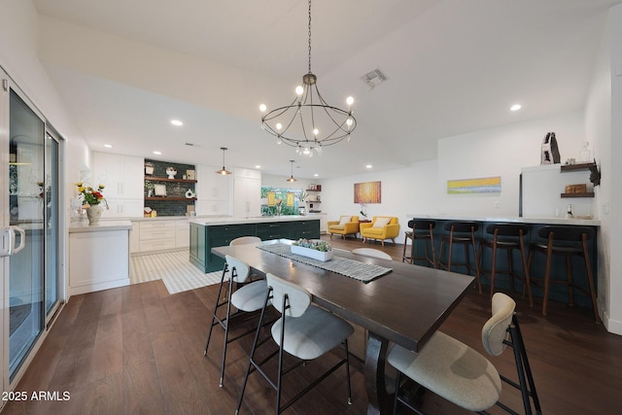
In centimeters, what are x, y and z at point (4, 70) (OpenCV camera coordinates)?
(-192, -86, 138)

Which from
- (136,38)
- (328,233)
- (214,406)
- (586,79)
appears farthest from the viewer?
(328,233)

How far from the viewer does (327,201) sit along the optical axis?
9656 mm

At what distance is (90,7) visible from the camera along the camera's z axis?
2043 mm

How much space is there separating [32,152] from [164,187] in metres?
4.39

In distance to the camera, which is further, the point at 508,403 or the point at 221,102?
the point at 221,102

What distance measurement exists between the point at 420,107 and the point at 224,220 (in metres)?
4.16

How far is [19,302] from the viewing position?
1765mm

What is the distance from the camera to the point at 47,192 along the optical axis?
7.54ft

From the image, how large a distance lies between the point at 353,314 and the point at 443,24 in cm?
333

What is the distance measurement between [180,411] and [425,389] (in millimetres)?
1534

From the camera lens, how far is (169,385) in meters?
1.49

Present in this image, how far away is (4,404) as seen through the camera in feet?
4.41

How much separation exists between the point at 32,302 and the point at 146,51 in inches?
108

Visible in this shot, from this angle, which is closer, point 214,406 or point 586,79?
point 214,406

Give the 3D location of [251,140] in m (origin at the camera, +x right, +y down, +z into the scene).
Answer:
(-1.16, -1.30, 4.28)

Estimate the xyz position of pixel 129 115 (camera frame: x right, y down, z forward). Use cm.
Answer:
(-260, -132, 317)

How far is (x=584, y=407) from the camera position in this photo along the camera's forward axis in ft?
4.34

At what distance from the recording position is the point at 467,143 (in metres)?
4.45

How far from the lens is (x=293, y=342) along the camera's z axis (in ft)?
4.12

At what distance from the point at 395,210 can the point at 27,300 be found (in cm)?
760

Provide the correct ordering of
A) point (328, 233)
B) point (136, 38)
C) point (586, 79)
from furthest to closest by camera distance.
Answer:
1. point (328, 233)
2. point (586, 79)
3. point (136, 38)

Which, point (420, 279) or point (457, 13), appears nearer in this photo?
point (420, 279)
